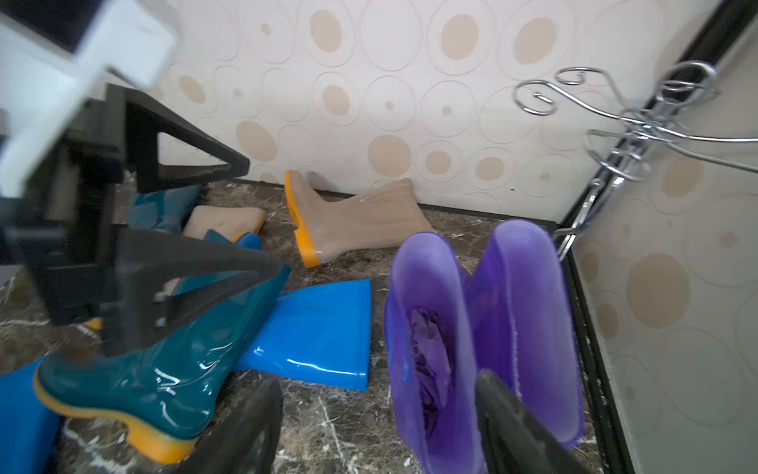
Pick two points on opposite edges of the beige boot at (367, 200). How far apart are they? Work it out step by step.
True size ≈ 26.6 cm
Endpoints: (293, 220), (411, 190)
Size in the image = √((411 − 293)² + (220 − 190)²) = 122 px
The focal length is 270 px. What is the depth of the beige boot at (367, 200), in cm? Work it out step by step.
Depth = focal length × true size ÷ size in the image = 270 × 26.6 ÷ 122 = 58.9 cm
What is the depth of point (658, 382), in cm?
37.2
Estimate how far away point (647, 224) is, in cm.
42.8
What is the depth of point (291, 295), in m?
0.465
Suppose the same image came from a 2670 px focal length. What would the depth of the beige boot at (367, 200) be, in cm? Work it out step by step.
Depth = focal length × true size ÷ size in the image = 2670 × 26.6 ÷ 122 = 582.1 cm
